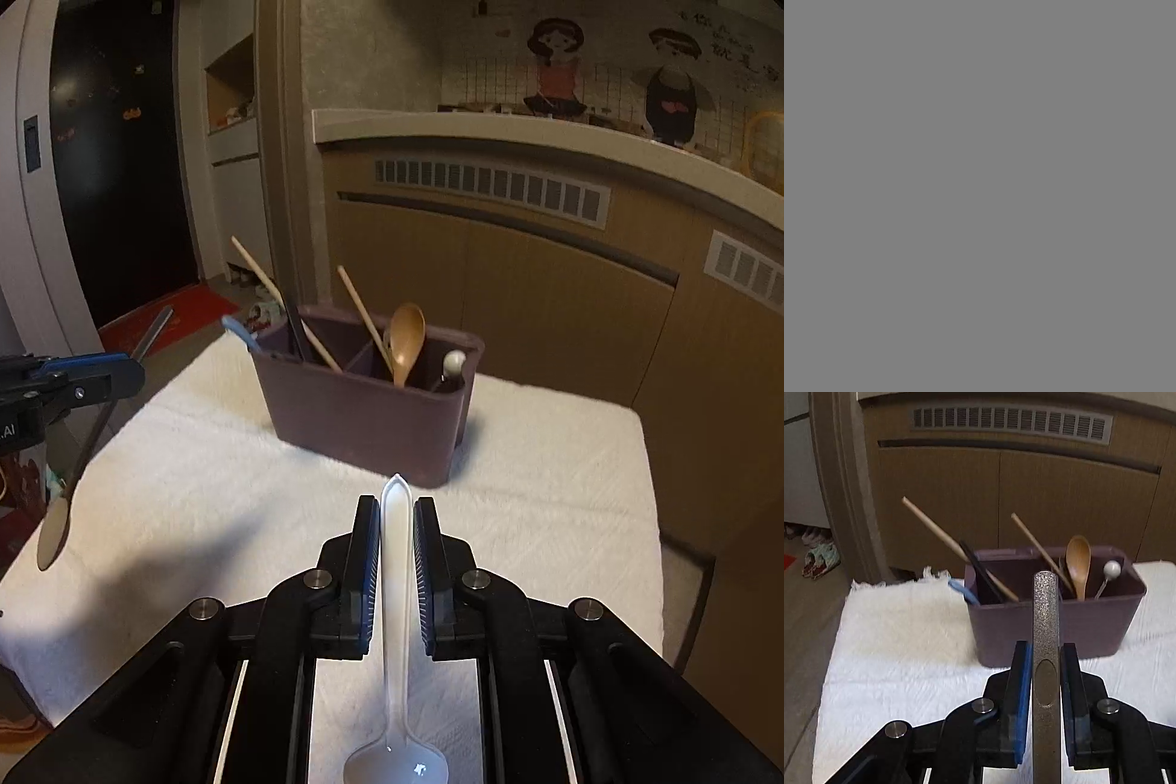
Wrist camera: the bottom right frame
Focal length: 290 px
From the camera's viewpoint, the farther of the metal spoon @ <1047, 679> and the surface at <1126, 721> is the metal spoon @ <1047, 679>.
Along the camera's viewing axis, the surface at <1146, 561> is 30.3 in out.
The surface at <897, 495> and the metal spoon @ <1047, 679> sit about 38.7 in from each other.
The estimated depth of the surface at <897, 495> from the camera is 37.8 in.
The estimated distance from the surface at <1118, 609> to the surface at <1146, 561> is 24.7 in.
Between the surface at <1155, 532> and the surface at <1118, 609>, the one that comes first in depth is the surface at <1118, 609>.
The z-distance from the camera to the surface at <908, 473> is 35.0 in.
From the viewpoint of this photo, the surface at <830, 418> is 27.8 in away.
